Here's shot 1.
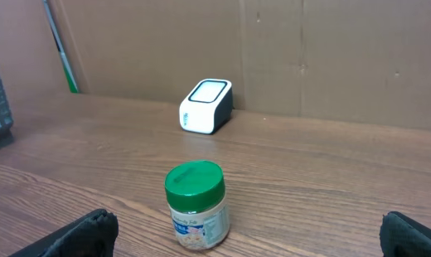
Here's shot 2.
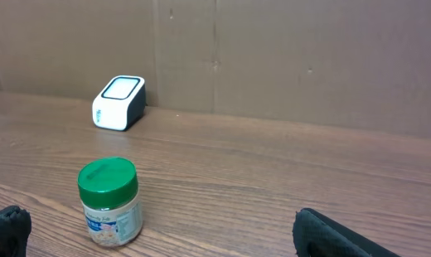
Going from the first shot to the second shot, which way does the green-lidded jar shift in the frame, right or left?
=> left
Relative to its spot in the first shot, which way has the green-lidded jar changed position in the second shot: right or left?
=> left
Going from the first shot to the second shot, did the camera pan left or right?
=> right
